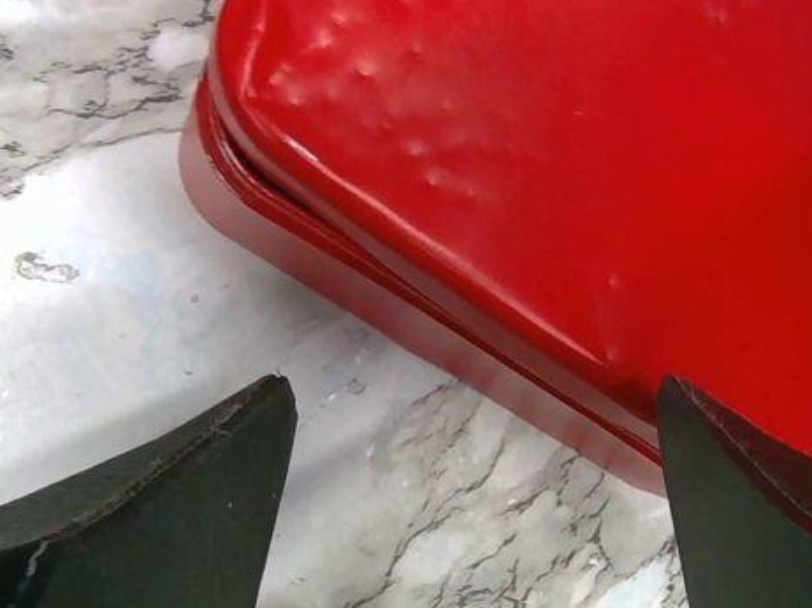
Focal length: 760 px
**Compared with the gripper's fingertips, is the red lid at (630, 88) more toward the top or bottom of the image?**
top

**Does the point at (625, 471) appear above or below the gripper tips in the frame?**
below

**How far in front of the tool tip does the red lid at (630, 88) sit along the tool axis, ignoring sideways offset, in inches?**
2.0

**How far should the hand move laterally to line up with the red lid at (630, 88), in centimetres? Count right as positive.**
+3.2

